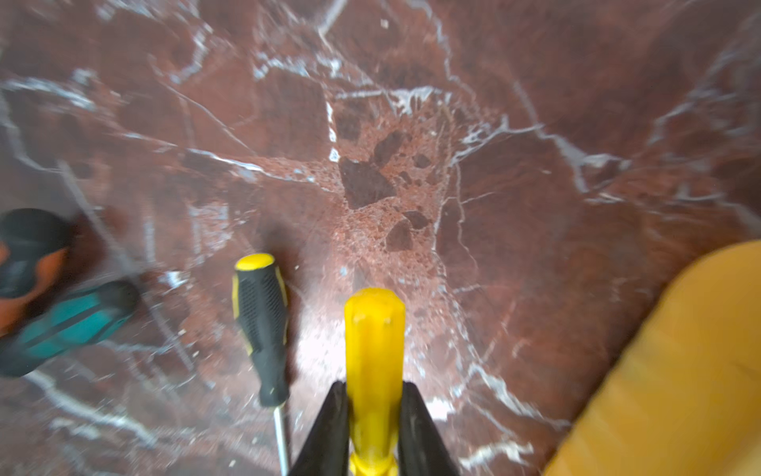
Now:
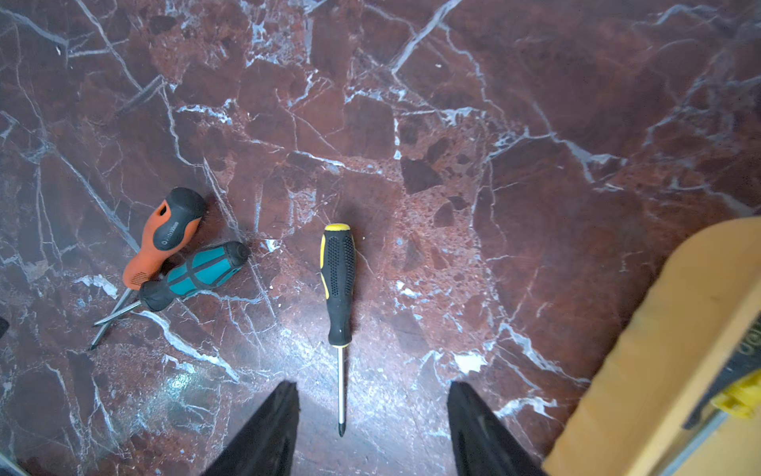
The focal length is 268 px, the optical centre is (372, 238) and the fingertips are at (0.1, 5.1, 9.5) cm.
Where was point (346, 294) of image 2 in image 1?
[274, 348]
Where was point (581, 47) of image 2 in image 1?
[579, 1]
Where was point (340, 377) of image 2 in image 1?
[279, 438]
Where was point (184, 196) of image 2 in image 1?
[27, 225]
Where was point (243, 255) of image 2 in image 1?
[132, 299]
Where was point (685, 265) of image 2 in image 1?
[695, 305]
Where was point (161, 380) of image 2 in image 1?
[56, 448]
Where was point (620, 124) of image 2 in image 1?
[624, 113]
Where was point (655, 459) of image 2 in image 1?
out of view
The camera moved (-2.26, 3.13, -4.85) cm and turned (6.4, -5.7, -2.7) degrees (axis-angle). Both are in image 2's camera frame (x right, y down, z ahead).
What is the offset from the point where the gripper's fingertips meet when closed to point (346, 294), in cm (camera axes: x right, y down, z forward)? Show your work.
Match in image 1: (274, 348)
Lens distortion: small
Without the rotation = (274, 348) rotated by (-6.4, 5.7, 2.7) degrees = (293, 376)
Disparity in y = 376 - 294 = 82 px
Pixels from centre = 376 - 238 = 138 px
Depth = (focal length · move down - pixels from centre · move ahead) / disparity = (268 · 3.13 - 138 · (-4.85)) / 82 = (838.84 - (-669.3)) / 82 = 1508.14 / 82 = 18.4 cm
Right of the camera ≈ -1.8 cm
Down from the camera ≈ 3.6 cm
Offset = (right, down, depth) - fingertips = (-1.8, 3.6, 18.4) - (0.1, 5.1, 9.5) = (-1.9, -1.5, 8.9) cm
Between the fingers? no
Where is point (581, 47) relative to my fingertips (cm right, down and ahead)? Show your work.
Match in image 1: (579, 1)
Lens distortion: small
Without the rotation = (579, 1) rotated by (-6.4, 5.7, 2.7) degrees = (614, 43)
Disparity in x = 614 - 581 = 33 px
Pixels from centre = 614 - 372 = 242 px
Depth = (focal length · move right - pixels from centre · move ahead) / disparity = (268 · (-2.26) - 242 · (-4.85)) / 33 = (-605.68 - (-1173.7)) / 33 = 568.02 / 33 = 17.2 cm
Right of the camera ≈ 13.5 cm
Down from the camera ≈ -11.6 cm
Offset = (right, down, depth) - fingertips = (13.5, -11.6, 17.2) - (0.1, 5.1, 9.5) = (13.4, -16.7, 7.7) cm
Between the fingers? no
